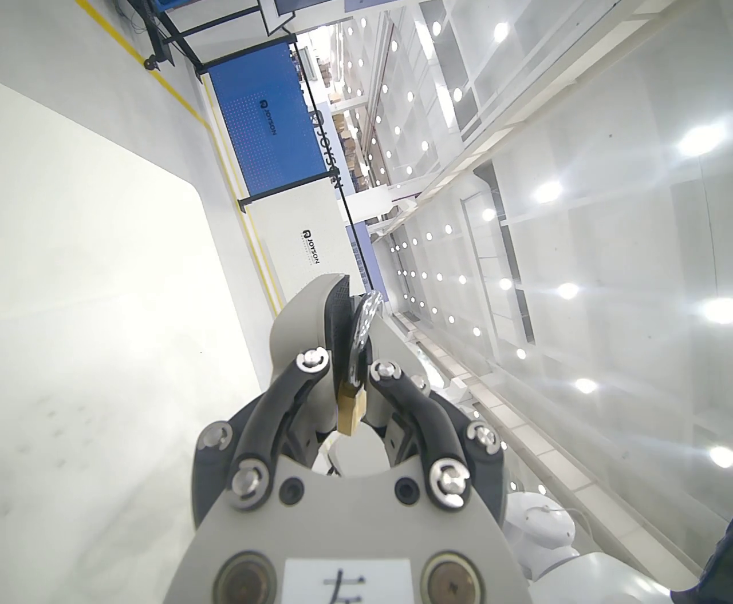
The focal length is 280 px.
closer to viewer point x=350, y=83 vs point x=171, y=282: point x=171, y=282
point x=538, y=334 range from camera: 8.60 meters
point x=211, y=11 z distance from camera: 2.12 meters
